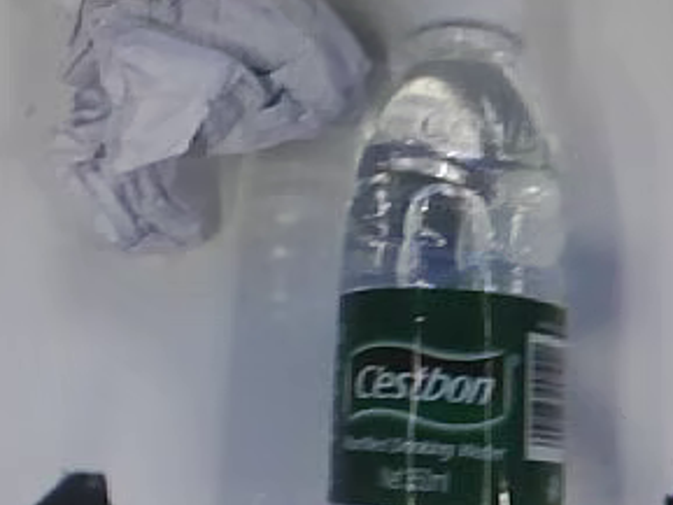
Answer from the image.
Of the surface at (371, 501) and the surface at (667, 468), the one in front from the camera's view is the surface at (371, 501).
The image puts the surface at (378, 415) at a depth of 27.4 cm.
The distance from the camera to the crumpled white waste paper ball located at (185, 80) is 30.9 cm.
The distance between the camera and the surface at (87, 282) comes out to 35.4 cm.
